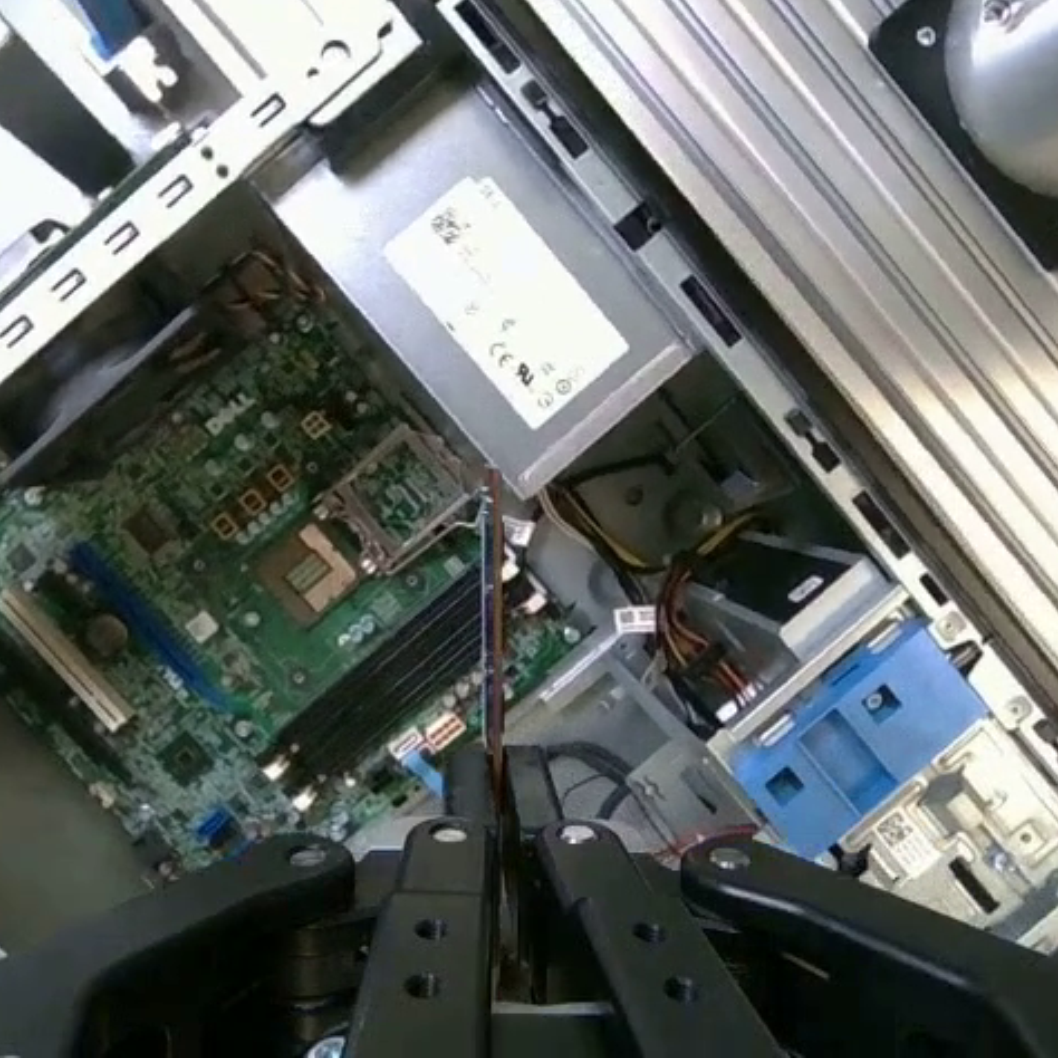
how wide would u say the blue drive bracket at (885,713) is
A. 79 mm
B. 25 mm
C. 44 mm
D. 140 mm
C.

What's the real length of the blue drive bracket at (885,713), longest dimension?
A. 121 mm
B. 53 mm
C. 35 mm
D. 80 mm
D.

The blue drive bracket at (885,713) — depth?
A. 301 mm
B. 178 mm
A.

